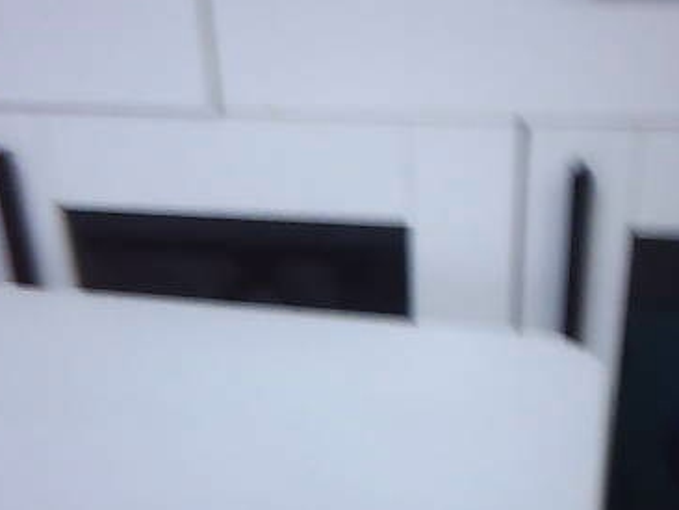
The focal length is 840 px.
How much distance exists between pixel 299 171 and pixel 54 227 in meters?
0.20

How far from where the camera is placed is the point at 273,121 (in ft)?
1.87

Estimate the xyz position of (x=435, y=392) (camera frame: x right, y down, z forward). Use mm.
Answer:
(51, 74, 449)

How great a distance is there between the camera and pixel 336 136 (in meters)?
0.56

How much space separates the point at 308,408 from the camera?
0.44 m

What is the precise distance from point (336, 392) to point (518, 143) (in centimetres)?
19.8

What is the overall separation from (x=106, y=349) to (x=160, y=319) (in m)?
0.04

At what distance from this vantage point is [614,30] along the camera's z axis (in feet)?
1.60

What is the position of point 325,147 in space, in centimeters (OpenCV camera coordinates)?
(-0.9, -7.1, 56.6)

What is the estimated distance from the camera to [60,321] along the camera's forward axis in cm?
55.9

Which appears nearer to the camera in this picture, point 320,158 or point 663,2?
point 663,2

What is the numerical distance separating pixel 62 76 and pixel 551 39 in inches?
12.83

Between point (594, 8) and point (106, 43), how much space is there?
31.2cm

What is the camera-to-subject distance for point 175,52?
22.49 inches

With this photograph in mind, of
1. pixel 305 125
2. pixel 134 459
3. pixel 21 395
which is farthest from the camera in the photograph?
pixel 305 125

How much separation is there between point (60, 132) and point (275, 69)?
0.549ft

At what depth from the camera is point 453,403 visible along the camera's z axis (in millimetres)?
437

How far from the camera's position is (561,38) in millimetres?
498

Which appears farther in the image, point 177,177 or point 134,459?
point 177,177

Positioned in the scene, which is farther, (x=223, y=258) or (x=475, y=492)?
(x=223, y=258)

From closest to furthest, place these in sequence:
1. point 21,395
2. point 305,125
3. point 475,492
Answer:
point 475,492, point 21,395, point 305,125

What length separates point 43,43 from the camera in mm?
595

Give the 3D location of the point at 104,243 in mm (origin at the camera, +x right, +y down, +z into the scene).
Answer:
(-170, -7, 642)
